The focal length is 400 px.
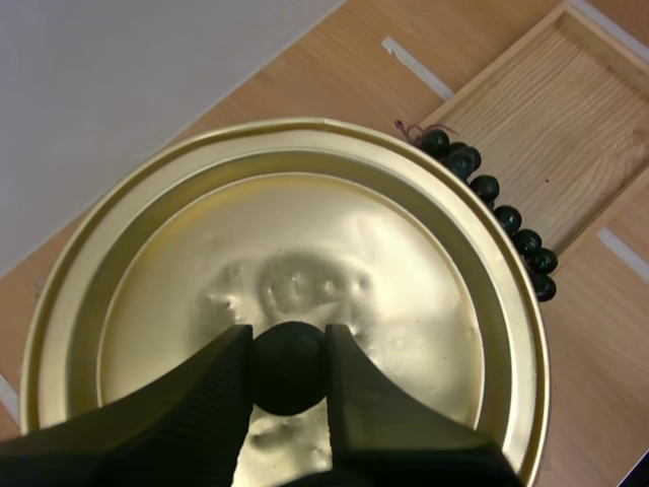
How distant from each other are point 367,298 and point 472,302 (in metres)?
0.04

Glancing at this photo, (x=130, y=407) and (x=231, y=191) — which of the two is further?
(x=231, y=191)

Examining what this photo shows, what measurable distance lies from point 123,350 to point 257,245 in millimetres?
60

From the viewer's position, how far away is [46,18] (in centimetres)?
38.7

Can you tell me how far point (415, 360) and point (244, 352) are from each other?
0.06m

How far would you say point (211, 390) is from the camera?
0.09 metres

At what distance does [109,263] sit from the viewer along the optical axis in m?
0.14

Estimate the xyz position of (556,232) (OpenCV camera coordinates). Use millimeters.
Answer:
(184, -8, 322)

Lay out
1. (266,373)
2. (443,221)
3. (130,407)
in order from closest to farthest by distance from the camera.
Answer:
(130,407) < (266,373) < (443,221)

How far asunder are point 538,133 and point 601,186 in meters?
0.07

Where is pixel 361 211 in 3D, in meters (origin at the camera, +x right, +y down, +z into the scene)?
(0.011, -0.011, 0.147)

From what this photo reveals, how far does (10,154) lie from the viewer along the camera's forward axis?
1.171ft

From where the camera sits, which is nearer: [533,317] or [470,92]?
[533,317]

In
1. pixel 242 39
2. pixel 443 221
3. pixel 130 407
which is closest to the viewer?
pixel 130 407

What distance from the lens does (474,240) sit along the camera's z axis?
138 millimetres

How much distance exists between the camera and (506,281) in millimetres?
136

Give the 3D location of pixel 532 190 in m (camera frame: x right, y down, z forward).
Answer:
(0.169, -0.044, 0.330)

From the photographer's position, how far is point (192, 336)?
0.14 m

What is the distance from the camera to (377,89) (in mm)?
363

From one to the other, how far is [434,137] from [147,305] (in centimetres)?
23.8

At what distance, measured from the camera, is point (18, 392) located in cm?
31.1

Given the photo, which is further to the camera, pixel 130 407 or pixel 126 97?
pixel 126 97

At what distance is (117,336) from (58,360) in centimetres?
1.8
